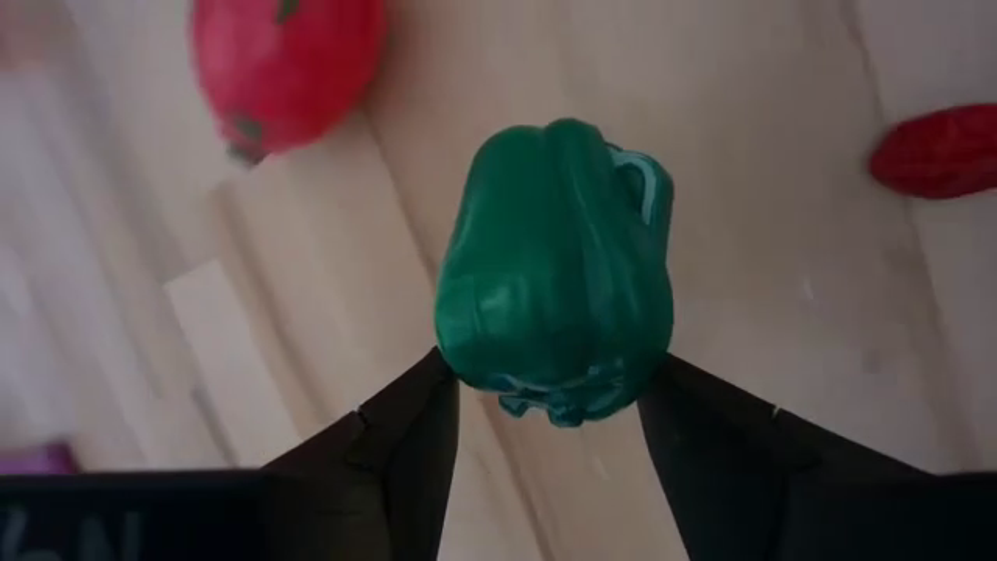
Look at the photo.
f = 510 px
**Question:** Can you tell me the distance from the gripper's fingers to the green pepper @ column 555, row 306? In centimetres, please.
**Answer:** about 3.1 cm

